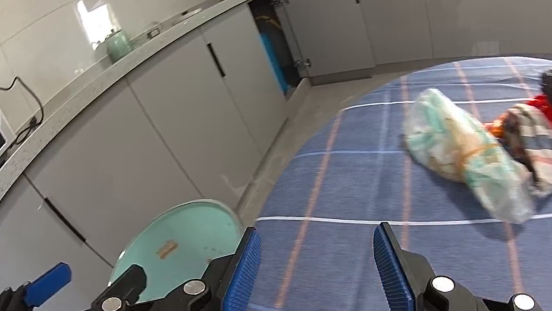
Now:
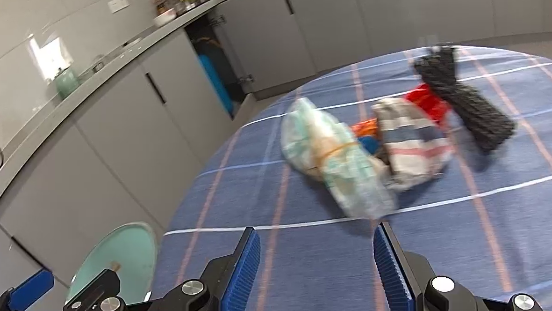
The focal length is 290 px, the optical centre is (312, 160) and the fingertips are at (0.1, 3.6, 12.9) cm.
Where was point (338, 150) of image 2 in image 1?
[481, 149]
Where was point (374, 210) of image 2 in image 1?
[522, 215]
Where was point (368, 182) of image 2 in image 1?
[515, 186]
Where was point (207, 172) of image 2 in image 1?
[308, 154]
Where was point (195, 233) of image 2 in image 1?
[303, 222]
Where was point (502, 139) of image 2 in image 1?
out of view
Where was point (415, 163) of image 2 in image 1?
[550, 172]
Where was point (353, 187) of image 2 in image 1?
[503, 188]
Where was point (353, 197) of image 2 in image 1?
[500, 199]
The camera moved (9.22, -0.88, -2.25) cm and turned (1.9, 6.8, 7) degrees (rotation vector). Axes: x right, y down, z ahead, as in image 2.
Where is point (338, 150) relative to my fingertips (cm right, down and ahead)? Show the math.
In image 1: (481, 149)
Lens distortion: too large to triangulate
Depth ≈ 24.9 cm
Right of the camera = (x − centre x) × depth ÷ focal length = (338 − 312) × 24.9 ÷ 290 = 2.2 cm
Down from the camera = (y − centre y) × depth ÷ focal length = (150 − 160) × 24.9 ÷ 290 = -0.9 cm
From the fingertips = (right, down, depth) − fingertips = (2.2, -0.9, 24.9) − (0.1, 3.6, 12.9) = (2.1, -4.5, 12.0) cm
Between the fingers? no
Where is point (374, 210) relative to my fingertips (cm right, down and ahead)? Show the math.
In image 1: (522, 215)
Lens distortion: too large to triangulate
Depth ≈ 21.3 cm
Right of the camera = (x − centre x) × depth ÷ focal length = (374 − 312) × 21.3 ÷ 290 = 4.6 cm
Down from the camera = (y − centre y) × depth ÷ focal length = (210 − 160) × 21.3 ÷ 290 = 3.7 cm
From the fingertips = (right, down, depth) − fingertips = (4.6, 3.7, 21.3) − (0.1, 3.6, 12.9) = (4.5, 0.1, 8.4) cm
Between the fingers? no
